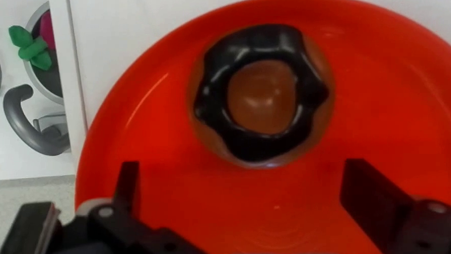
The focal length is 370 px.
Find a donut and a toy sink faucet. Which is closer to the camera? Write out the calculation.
Donut: at (262, 97), depth ≈ 14.8 cm
Toy sink faucet: at (26, 125), depth ≈ 42.9 cm
Depths: 14.8 < 42.9
Closer to the camera: donut
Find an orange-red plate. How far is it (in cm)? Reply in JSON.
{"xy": [399, 118], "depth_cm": 16.3}
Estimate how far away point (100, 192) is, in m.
0.172
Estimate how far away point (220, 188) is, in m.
0.179
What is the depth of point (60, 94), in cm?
59.3
